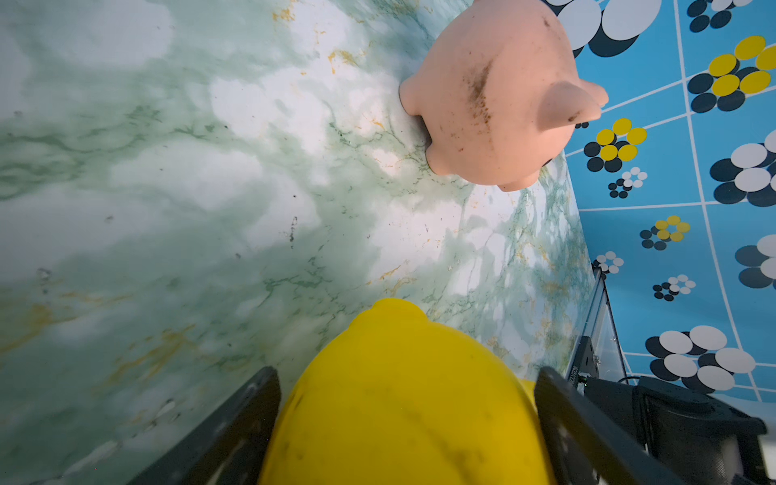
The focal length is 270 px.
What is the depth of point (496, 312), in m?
0.243
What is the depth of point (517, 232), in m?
0.296
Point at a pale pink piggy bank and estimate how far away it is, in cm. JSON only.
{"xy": [497, 91], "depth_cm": 14.8}
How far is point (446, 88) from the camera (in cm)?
16.2
